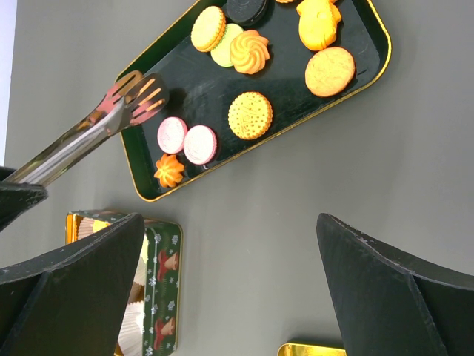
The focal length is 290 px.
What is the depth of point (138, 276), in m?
0.360
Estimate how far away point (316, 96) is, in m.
0.271
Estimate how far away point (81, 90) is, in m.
0.476
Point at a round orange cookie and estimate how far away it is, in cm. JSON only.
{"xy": [329, 72], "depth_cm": 25.5}
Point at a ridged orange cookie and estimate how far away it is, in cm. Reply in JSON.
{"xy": [209, 25], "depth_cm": 31.4}
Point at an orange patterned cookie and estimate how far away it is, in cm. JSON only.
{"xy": [170, 168], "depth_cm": 35.1}
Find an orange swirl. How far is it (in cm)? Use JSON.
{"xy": [249, 52], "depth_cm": 28.7}
